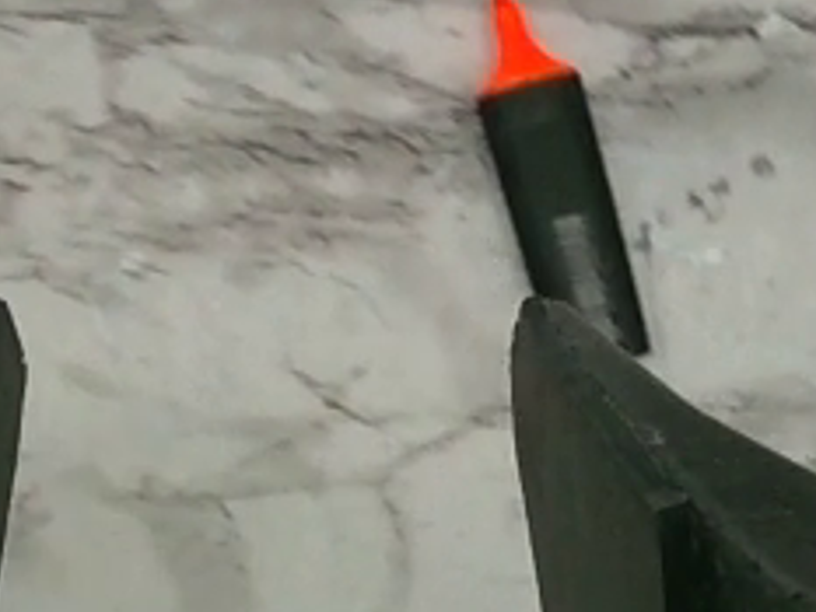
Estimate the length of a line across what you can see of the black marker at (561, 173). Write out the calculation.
True size ≈ 2.5 cm
Opposite edges: (506, 188), (605, 162)
Size in pixels = sqrt((605 - 506)^2 + (188 - 162)^2) = 102 px
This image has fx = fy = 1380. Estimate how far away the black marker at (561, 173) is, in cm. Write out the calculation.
Distance from the camera = focal length * true size / size in pixels = 1380 * 2.5 / 102 = 33.8 cm
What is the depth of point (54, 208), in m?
0.37
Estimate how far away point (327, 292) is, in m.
0.36
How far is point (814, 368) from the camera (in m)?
0.34
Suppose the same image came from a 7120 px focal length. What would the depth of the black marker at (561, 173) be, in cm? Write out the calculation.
Distance from the camera = focal length * true size / size in pixels = 7120 * 2.5 / 102 = 174.5 cm
